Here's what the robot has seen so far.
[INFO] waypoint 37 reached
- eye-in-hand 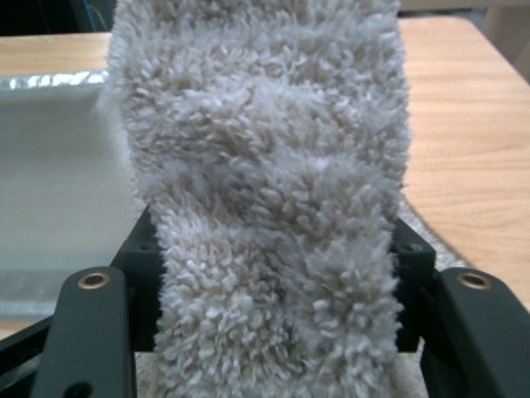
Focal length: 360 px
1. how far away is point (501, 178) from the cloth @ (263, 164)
Around 20.5 centimeters.
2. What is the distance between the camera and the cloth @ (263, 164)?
Around 6.6 centimeters.
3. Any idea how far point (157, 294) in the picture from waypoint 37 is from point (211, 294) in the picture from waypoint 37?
Around 1.2 centimeters.
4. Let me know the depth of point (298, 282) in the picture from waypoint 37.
Around 6.6 centimeters.
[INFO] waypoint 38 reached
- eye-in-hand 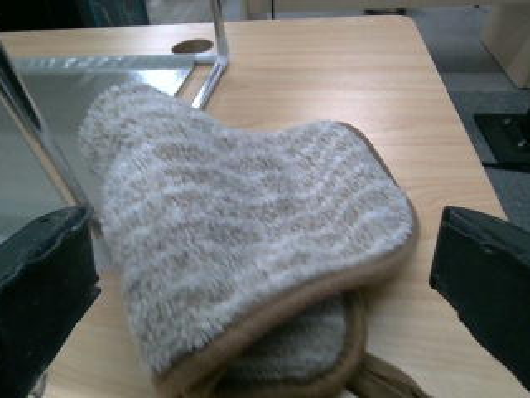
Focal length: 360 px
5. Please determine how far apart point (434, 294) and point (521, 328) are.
Around 10.9 centimeters.
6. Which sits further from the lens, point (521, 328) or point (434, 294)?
Point (434, 294).
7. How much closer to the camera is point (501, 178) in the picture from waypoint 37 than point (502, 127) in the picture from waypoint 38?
115.4 centimeters.
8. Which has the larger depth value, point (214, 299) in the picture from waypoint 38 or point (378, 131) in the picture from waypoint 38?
Point (378, 131) in the picture from waypoint 38.
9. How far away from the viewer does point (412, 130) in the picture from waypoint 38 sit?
Around 27.1 centimeters.
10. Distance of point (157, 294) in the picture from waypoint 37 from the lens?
Around 7.0 centimeters.
